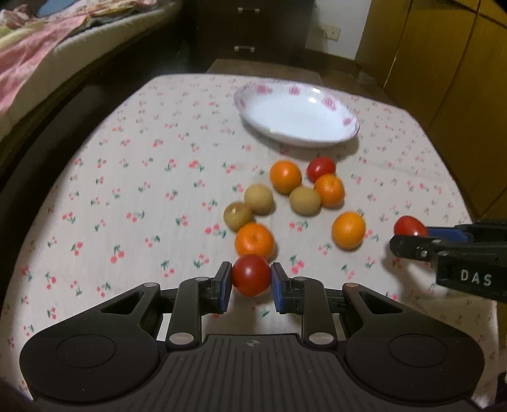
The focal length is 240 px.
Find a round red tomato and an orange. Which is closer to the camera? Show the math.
Round red tomato: at (250, 269), depth ≈ 14.7 cm
Orange: at (284, 173), depth ≈ 23.6 cm
Depths: 14.7 < 23.6
Answer: round red tomato
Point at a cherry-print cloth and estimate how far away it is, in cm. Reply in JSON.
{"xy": [132, 212], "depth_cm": 21.6}
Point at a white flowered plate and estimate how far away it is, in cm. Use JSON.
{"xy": [293, 113], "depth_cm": 35.1}
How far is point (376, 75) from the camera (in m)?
1.028
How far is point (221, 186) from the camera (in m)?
0.250
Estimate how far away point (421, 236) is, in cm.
14.7
